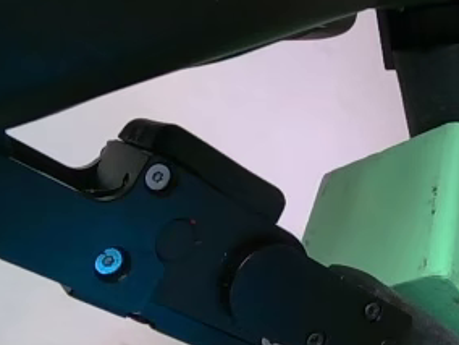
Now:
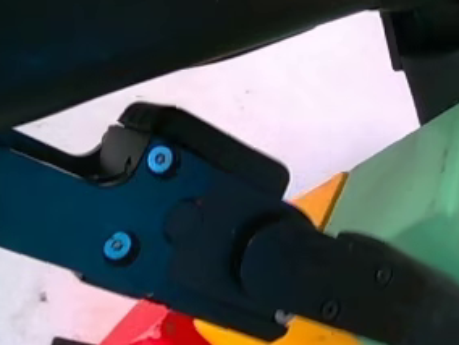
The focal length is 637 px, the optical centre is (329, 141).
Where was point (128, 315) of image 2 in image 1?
out of view
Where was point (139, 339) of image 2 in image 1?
out of view
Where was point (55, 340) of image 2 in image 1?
out of view
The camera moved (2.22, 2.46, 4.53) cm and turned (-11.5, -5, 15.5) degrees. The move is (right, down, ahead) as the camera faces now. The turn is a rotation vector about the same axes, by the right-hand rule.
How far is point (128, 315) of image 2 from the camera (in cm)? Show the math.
Same point in image 1: out of view, so can't triangulate
Depth ≈ 20.6 cm
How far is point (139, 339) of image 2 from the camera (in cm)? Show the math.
Same point in image 1: out of view, so can't triangulate
Depth ≈ 17.1 cm
